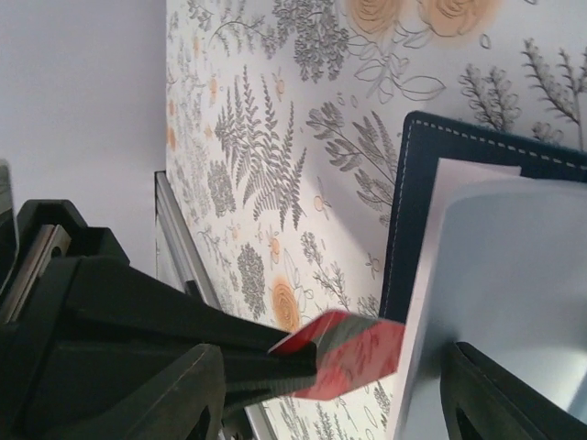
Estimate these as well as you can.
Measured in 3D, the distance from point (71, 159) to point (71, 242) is 46.2 cm.
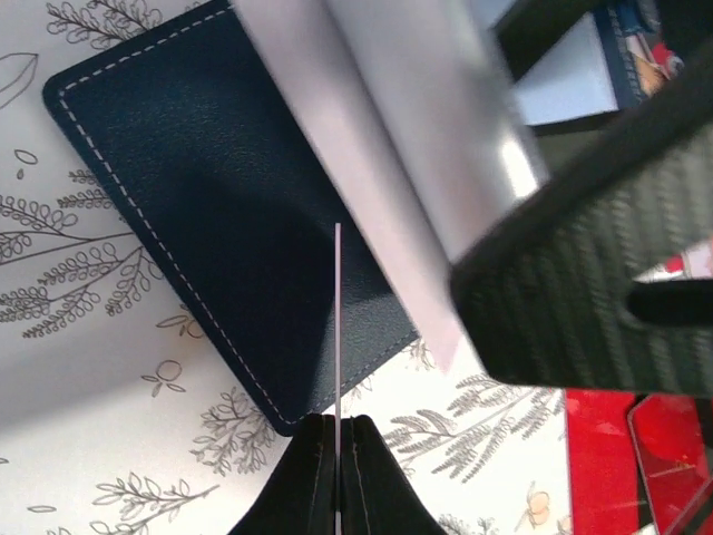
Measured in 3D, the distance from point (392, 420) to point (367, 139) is 9.5 cm.
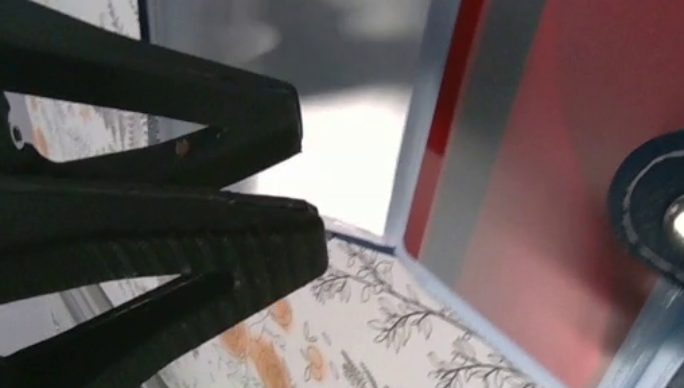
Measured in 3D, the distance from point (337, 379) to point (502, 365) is 8.2 cm.
